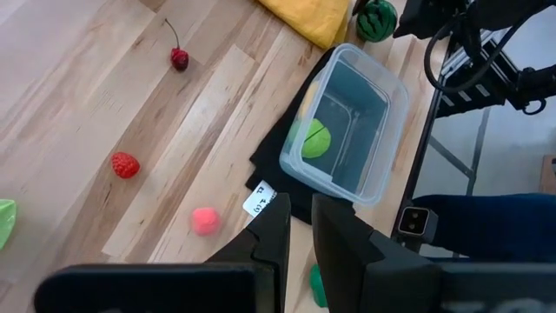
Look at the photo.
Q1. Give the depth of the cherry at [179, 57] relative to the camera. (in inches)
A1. 12.4 inches

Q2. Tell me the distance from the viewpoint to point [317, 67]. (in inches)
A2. 16.7 inches

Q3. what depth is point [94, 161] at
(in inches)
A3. 11.0 inches

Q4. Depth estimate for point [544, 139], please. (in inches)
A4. 102.0 inches

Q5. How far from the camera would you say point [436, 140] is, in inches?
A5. 72.0 inches

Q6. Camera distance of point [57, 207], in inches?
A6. 10.3 inches

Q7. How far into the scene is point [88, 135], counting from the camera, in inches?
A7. 11.0 inches

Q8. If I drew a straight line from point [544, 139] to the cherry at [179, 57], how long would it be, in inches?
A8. 135.3 inches

